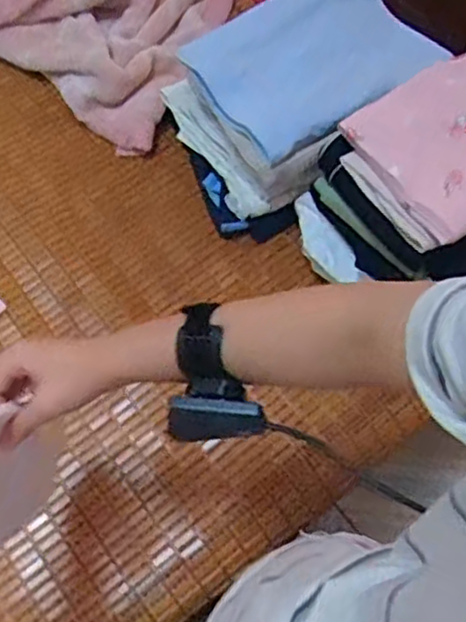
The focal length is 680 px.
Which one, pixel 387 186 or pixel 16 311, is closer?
pixel 387 186

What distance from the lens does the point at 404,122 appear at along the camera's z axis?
0.803 m

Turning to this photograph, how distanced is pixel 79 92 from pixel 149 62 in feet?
0.395

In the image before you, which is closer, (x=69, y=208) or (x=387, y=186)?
(x=387, y=186)

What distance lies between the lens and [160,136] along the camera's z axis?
105.1 centimetres

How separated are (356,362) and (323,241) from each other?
474 mm

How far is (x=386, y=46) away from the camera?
103.2 centimetres

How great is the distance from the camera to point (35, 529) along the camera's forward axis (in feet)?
2.752

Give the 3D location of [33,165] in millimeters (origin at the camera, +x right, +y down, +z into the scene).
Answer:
(-314, -229, 1052)

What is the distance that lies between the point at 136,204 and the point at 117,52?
258mm

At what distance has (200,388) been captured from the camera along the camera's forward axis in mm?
501

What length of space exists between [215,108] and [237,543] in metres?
0.576

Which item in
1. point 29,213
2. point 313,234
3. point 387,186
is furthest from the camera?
point 29,213

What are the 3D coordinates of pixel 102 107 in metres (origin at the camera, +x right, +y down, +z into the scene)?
(-0.206, -0.321, 1.053)

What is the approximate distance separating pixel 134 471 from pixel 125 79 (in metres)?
0.596

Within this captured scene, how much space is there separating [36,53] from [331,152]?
556 mm

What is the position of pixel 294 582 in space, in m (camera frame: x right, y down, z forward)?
(0.042, 0.186, 0.476)

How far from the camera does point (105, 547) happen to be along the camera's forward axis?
832mm

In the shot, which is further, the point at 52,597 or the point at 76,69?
the point at 76,69

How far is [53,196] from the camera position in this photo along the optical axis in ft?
3.369

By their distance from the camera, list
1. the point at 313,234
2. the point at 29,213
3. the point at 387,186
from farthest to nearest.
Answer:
the point at 29,213, the point at 313,234, the point at 387,186

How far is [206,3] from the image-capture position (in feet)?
3.787

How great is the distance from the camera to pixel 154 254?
98.9cm
